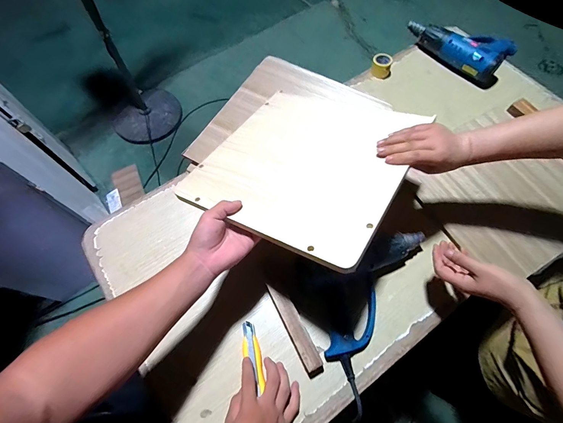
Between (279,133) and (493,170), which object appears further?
(493,170)

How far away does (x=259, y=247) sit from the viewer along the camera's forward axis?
63.8cm

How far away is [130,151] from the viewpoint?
6.091 ft

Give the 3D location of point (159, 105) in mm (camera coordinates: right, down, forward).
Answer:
(-780, -678, 1943)

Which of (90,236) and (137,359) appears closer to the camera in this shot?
(137,359)

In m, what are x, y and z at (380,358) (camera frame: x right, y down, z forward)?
(0.183, 0.272, 0.563)

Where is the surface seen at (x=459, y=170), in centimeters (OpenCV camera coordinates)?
(42.5, -9.7, 72.3)

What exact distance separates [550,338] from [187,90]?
7.255ft

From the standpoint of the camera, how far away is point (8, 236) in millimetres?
1038

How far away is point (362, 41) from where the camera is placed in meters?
2.370

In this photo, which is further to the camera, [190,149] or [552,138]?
[190,149]

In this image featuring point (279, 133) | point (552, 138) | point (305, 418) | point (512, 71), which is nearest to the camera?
point (552, 138)

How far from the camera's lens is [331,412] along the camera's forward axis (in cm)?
53.1

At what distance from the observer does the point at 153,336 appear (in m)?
0.391

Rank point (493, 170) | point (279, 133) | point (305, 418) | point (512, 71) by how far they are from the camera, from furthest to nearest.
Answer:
1. point (512, 71)
2. point (493, 170)
3. point (279, 133)
4. point (305, 418)

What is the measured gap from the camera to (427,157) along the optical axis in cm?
47.7

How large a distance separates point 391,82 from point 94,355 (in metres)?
0.898

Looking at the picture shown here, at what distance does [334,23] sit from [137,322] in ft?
8.833

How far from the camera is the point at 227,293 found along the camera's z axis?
61.2cm

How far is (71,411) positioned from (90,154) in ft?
6.416

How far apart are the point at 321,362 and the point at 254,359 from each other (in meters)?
0.119

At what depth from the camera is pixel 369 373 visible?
21.71 inches

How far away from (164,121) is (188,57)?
0.630 metres
